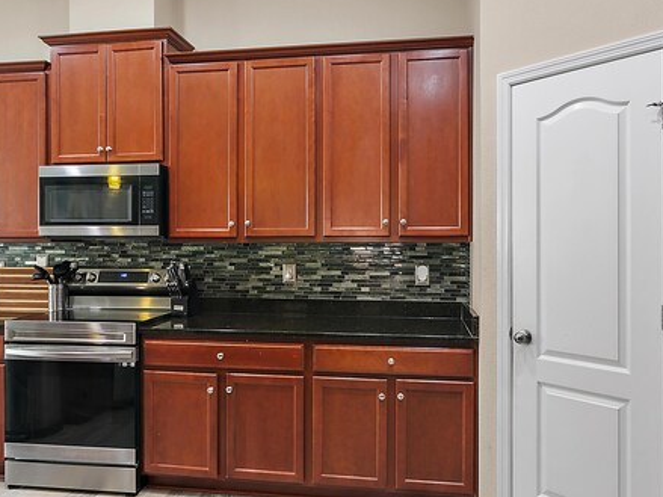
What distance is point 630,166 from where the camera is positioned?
2.17 metres

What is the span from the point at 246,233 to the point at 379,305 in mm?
883

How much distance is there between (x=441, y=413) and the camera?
9.02 feet

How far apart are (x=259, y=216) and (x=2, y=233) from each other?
1591mm

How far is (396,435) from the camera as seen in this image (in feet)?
9.09

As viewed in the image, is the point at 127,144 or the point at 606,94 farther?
the point at 127,144

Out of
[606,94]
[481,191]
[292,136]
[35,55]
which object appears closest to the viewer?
[606,94]

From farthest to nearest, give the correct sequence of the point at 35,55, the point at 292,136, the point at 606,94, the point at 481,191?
the point at 35,55
the point at 292,136
the point at 481,191
the point at 606,94

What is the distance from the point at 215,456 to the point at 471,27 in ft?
8.56

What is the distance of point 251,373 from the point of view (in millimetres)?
2886

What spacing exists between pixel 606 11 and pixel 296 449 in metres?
2.35

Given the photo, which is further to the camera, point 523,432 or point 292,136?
point 292,136

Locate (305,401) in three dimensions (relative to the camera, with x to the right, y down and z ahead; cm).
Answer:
(-13, 76, 285)

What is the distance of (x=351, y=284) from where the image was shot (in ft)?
11.2

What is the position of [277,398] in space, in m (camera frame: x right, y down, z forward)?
(-0.27, 0.75, 2.87)

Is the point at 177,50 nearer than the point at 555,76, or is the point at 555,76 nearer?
the point at 555,76

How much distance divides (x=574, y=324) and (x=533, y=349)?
0.74 feet

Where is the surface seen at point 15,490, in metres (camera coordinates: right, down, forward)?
(-1.66, 1.27, 3.01)

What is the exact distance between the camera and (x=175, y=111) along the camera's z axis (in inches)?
129

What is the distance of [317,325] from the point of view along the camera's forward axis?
3043 mm

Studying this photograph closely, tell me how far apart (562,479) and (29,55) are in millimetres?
3972

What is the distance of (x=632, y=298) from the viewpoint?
2.17m

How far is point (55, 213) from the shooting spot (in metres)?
3.30
